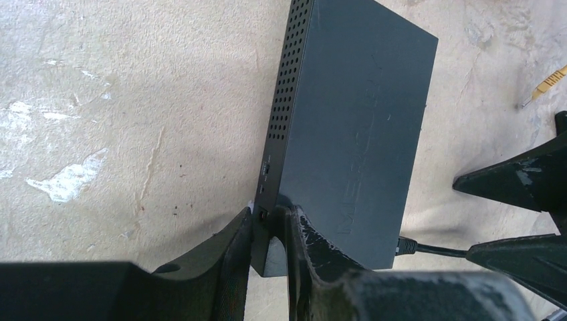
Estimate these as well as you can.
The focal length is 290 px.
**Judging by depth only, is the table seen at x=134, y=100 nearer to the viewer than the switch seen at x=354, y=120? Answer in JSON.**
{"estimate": true}

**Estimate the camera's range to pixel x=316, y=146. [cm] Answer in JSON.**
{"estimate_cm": 15.2}

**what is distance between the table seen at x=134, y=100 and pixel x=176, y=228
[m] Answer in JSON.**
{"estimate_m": 0.066}

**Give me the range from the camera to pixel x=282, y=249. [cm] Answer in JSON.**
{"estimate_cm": 14.9}

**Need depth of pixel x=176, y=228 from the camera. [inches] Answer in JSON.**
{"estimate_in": 5.8}

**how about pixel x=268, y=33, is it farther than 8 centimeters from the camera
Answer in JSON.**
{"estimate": true}

